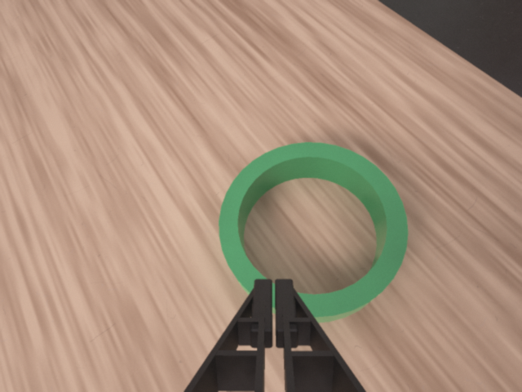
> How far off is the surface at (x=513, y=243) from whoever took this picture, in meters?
Roughly 0.183 meters
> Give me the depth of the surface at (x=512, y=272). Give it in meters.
Roughly 0.177 meters
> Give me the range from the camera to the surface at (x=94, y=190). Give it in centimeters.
Roughly 22.3 centimeters
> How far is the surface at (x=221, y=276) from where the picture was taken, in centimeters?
Roughly 19.0 centimeters
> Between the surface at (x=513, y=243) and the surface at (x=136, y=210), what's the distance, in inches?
Roughly 8.6 inches
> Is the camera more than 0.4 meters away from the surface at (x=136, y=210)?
Nope
